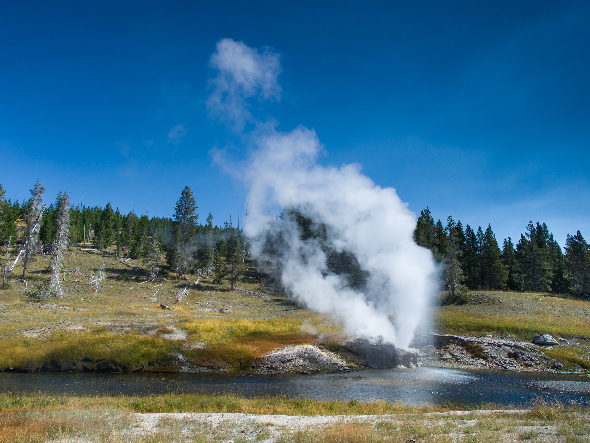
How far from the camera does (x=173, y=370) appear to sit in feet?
98.3

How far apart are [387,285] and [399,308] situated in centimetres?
335

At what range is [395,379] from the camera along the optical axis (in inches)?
1120

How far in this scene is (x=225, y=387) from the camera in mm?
24631

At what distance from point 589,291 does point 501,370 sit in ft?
200

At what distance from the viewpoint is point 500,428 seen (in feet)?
38.4

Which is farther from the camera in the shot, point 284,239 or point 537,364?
point 284,239

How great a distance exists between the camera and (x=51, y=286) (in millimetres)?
53558

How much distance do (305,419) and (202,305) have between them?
4879 cm

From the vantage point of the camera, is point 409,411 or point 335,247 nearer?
point 409,411

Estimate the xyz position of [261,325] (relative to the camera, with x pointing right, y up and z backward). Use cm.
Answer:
(-419, -1318, -3954)

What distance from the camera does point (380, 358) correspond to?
34.0 m

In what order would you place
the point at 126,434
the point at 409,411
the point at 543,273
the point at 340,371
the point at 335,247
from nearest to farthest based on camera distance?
the point at 126,434 < the point at 409,411 < the point at 340,371 < the point at 335,247 < the point at 543,273

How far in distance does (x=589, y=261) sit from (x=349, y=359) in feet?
253

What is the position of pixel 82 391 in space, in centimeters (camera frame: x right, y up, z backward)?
(-1494, -1201, -2200)

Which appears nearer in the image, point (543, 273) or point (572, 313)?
point (572, 313)

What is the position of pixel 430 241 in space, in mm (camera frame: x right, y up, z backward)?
(32734, -5092, -75754)

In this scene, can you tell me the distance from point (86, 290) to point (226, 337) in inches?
1611

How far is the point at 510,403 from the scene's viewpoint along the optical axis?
20.4 m

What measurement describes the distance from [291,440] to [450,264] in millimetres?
64658

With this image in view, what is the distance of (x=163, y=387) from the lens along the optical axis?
946 inches

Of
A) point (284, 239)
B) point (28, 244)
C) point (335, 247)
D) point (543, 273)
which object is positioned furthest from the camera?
point (543, 273)

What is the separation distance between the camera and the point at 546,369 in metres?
32.2
